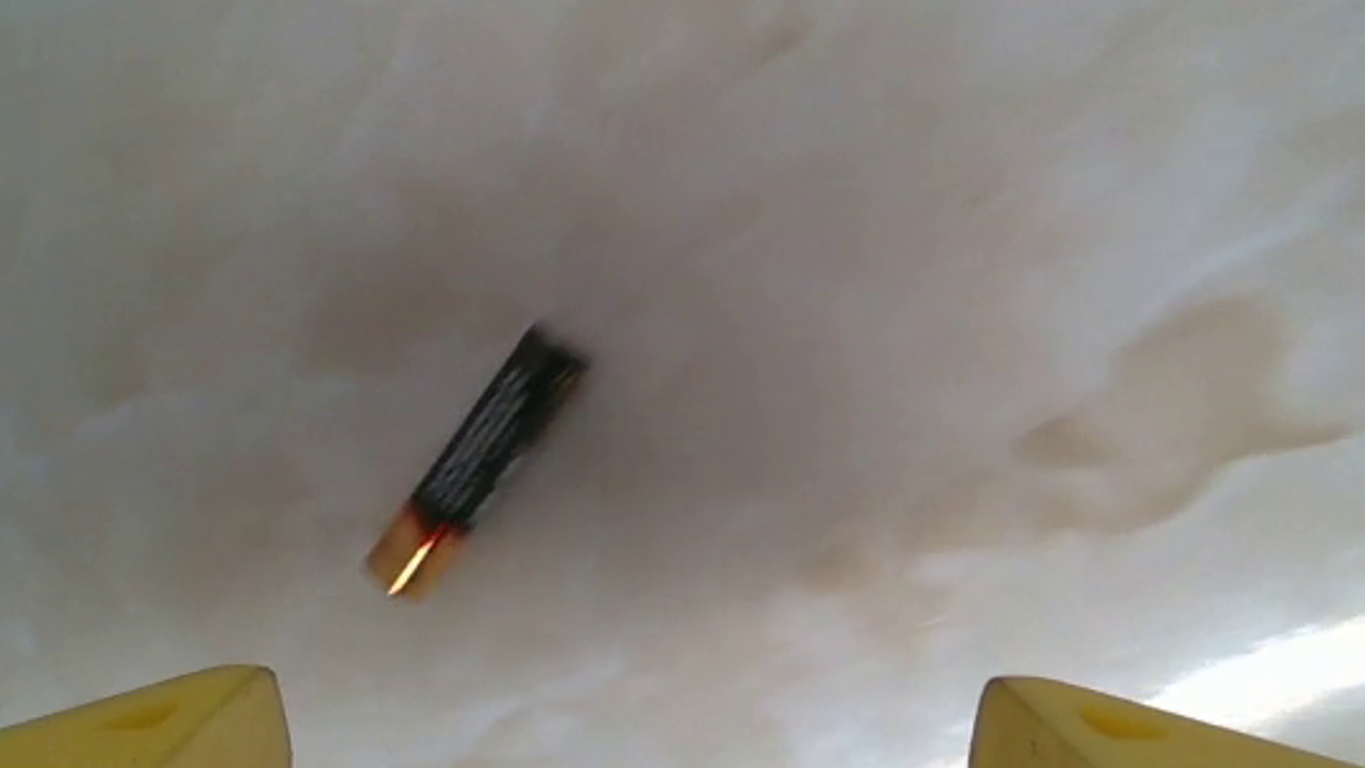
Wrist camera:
**Question:** What does the orange-gold battery near column 413, row 554 measure across, in centimetres?
**Answer:** For the orange-gold battery near column 413, row 554, the width is 1.0 centimeters.

**Question:** What's the range from the camera to the orange-gold battery near column 413, row 554, in centimetres?
**Answer:** The camera sees the orange-gold battery near column 413, row 554 at a depth of 14.0 centimeters.

